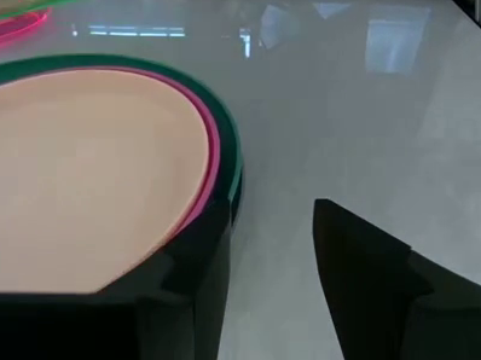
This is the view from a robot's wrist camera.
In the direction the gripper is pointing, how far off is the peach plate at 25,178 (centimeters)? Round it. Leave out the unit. 12
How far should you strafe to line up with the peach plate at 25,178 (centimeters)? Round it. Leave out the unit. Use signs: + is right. -14
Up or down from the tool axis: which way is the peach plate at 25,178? down
